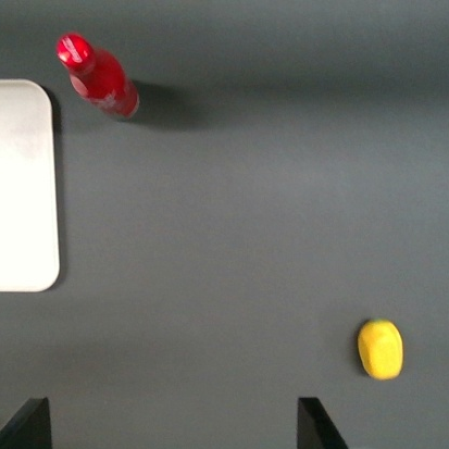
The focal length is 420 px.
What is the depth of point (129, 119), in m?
0.53
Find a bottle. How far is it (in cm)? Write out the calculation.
Position in the image: (99, 80)
Edge pixels: (79, 93), (115, 58)
Span in pixels = √((115 − 79)² + (93 − 58)²) = 50 px
Real span ≈ 5.1 cm
Distance from the camera = focal length × real span / span in pixels = 420 × 5.1 / 50 = 42.8 cm
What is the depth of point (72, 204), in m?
0.55
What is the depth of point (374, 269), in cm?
55.9
